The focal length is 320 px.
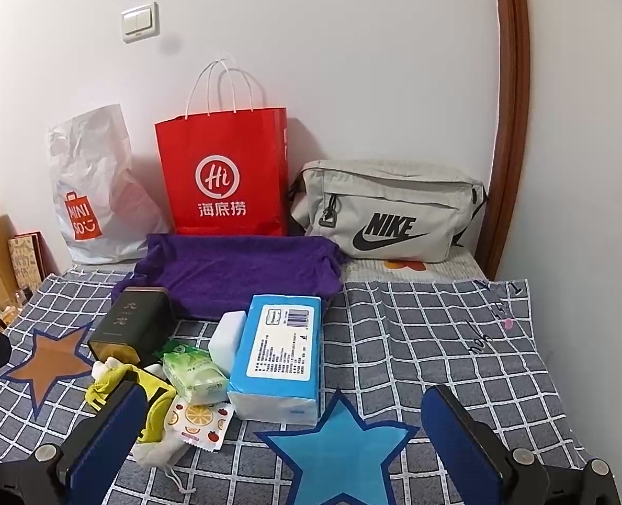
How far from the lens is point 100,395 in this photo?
276mm

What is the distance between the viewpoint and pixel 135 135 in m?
0.633

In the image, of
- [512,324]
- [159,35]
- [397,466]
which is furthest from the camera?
[159,35]

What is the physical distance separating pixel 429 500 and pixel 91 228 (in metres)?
0.681

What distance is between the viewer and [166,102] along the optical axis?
603mm

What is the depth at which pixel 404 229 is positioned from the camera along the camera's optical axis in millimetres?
576

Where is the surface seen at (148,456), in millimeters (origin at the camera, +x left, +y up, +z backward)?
(153, -190, -232)

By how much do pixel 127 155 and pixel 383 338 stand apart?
552mm

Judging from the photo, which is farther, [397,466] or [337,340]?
[337,340]

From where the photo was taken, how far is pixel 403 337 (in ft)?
1.393

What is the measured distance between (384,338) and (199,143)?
45.0 centimetres

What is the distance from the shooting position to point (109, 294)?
1.638 ft

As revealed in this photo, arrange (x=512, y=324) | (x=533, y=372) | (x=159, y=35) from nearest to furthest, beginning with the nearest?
(x=533, y=372), (x=512, y=324), (x=159, y=35)

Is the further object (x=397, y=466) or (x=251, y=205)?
(x=251, y=205)

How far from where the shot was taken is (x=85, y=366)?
0.352 meters

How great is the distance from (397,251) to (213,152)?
38.4cm

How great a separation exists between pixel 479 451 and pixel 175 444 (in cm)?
28.9

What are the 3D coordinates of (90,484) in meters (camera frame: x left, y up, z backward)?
(0.056, -0.058, -0.051)

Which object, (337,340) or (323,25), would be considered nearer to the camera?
(337,340)

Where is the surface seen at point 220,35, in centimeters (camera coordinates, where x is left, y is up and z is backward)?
(17.3, 45.8, -54.1)

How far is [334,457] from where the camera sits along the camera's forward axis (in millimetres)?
269

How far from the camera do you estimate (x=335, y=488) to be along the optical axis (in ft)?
0.781

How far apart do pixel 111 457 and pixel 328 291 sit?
406mm
